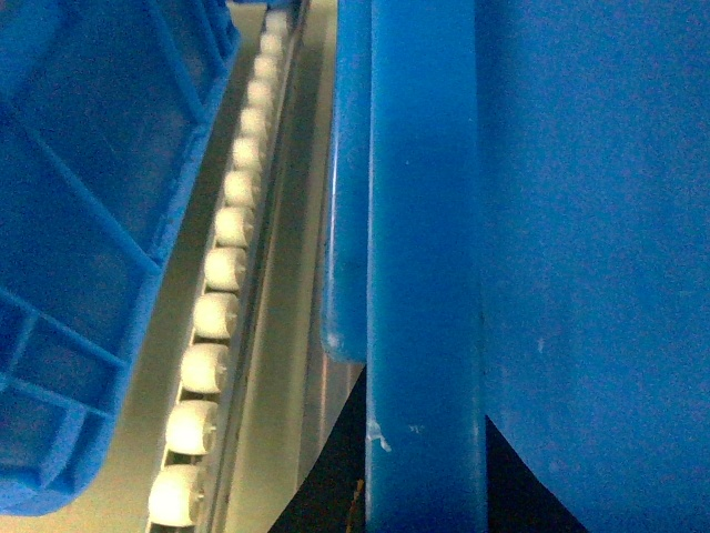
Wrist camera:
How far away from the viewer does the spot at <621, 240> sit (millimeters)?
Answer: 220 millimeters
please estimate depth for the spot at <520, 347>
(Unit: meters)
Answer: 0.218 meters
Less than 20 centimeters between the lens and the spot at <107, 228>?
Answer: No
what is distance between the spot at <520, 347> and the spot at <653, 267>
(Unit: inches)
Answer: 3.0 inches
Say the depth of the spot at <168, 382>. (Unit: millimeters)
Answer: 313 millimeters
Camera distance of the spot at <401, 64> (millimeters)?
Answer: 68 millimeters
